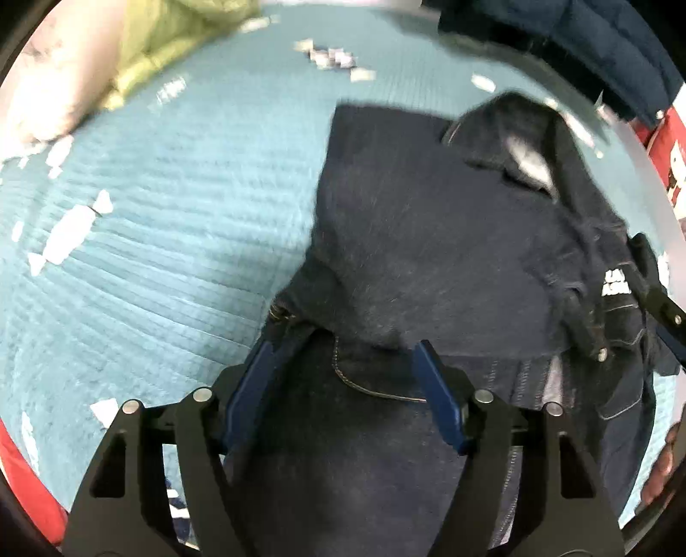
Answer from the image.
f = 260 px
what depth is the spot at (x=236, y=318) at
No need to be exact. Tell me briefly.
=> The camera sees the spot at (x=236, y=318) at a depth of 0.18 m.
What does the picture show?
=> A partly folded dark denim garment lies on a blue-green bed cover with white patches, with black and blue gripper fingers in front and other fabric items around the edges.
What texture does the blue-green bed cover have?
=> It has a ribbed texture of fine parallel lines.
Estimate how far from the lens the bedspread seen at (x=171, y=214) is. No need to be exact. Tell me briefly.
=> From the viewpoint of this photo, the bedspread seen at (x=171, y=214) is 0.21 m away.
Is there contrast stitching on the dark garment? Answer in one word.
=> Yes
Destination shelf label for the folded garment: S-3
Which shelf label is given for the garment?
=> The garment's shelf label is S-3.
